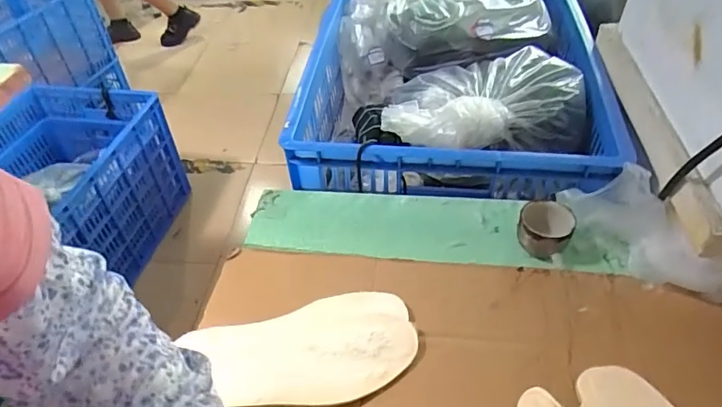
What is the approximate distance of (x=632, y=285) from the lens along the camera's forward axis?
1.840 feet

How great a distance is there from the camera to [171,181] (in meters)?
1.63

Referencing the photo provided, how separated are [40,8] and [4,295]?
1.88m

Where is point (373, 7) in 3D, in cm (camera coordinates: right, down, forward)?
(2.4, -39.3, 99.5)

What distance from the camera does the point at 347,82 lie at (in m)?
1.01

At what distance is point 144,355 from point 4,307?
0.10m

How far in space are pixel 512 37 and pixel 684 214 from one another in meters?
0.48

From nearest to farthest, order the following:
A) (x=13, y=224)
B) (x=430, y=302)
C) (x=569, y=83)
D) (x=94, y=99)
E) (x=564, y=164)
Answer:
1. (x=13, y=224)
2. (x=430, y=302)
3. (x=564, y=164)
4. (x=569, y=83)
5. (x=94, y=99)

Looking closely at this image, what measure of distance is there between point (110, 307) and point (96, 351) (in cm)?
2.8

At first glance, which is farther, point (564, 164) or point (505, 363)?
point (564, 164)

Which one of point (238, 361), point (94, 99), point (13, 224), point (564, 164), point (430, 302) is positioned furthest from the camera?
point (94, 99)

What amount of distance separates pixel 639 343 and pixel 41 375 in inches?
20.93

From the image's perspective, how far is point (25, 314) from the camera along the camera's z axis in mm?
273

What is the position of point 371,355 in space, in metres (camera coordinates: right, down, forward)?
(0.011, 0.153, 0.501)

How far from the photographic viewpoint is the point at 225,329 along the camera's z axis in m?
0.53

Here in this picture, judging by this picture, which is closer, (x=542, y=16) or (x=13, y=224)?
(x=13, y=224)

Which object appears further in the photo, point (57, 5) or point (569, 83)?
point (57, 5)

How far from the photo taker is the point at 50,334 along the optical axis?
0.28 meters

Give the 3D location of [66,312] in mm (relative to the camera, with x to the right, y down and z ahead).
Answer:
(-175, 65, 296)

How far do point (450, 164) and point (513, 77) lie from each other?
22.1 centimetres

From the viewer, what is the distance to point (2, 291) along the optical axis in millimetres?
249

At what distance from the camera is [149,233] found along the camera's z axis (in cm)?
147.1

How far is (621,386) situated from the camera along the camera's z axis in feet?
1.46
